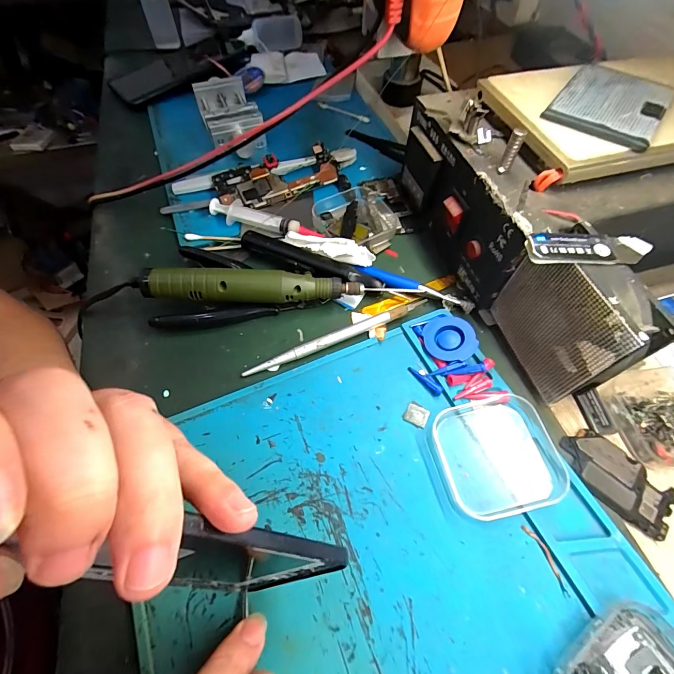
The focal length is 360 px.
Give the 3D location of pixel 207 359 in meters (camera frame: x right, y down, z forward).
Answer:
(-0.094, 0.016, 0.259)

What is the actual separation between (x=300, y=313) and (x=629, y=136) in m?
0.238

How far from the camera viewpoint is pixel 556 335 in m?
0.214

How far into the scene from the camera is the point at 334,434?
0.231 meters

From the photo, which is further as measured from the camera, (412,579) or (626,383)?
(626,383)

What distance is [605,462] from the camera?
220 mm

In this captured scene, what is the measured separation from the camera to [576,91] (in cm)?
24.2

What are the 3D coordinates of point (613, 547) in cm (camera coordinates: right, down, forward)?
(15.0, 11.4, 19.4)

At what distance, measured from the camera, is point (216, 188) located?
0.344m

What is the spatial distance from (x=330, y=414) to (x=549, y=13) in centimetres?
63.5

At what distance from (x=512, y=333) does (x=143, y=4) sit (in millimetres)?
666

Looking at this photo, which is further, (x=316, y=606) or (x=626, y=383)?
(x=626, y=383)

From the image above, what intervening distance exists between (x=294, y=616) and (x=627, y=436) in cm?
22.9

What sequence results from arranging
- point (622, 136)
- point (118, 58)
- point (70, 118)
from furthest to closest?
point (70, 118) → point (118, 58) → point (622, 136)

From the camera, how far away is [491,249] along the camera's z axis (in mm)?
240

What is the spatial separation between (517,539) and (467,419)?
0.069 meters

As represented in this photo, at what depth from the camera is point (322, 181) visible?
353mm

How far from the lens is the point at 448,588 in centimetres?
18.7

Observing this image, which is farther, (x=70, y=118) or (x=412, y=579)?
(x=70, y=118)

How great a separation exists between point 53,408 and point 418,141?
0.300 meters

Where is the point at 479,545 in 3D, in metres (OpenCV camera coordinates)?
(0.079, 0.115, 0.198)

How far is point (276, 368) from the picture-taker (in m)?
0.257

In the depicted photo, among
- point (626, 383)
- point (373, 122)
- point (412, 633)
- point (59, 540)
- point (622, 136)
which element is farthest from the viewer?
point (373, 122)
